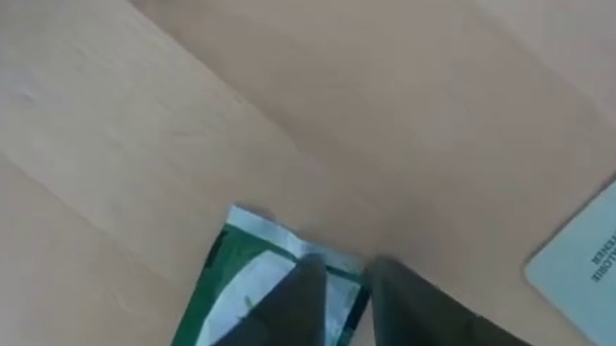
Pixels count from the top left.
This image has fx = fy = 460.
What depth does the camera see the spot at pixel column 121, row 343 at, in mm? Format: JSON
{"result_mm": 107}
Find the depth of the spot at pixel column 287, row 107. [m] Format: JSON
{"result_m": 0.097}
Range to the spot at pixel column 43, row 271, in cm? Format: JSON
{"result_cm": 10.3}
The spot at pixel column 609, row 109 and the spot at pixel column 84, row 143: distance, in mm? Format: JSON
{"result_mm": 113}
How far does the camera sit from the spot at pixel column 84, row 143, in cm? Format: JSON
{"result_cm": 9.8}
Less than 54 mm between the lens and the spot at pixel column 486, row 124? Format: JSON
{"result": false}
